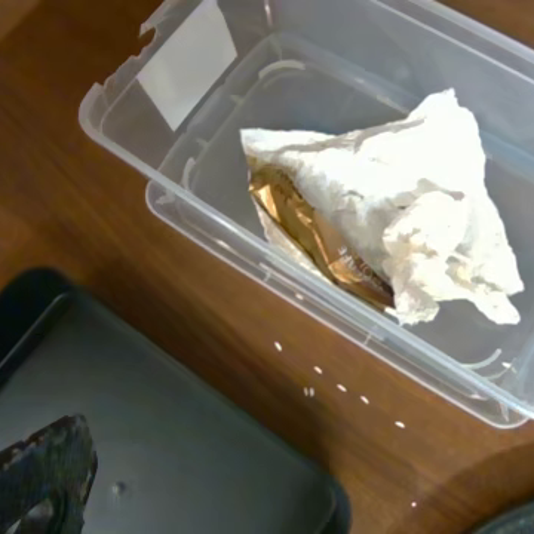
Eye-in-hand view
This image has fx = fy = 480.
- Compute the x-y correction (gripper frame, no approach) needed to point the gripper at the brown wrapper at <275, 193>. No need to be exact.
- Left: 4 centimeters; down: 3 centimeters
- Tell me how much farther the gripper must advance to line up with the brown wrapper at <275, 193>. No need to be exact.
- About 26 centimeters
